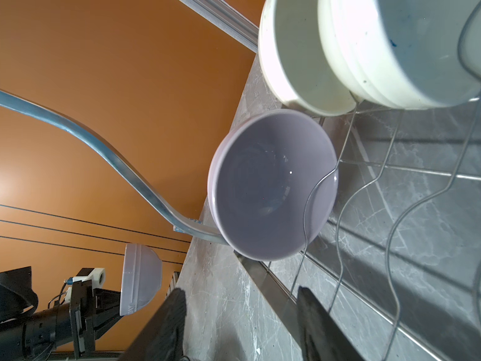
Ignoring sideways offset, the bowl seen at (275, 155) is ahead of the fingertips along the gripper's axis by 0.125 m.
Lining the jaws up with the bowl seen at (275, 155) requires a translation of 0.031 m to the right and 0.020 m up.
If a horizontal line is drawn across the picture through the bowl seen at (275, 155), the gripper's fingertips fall below it.
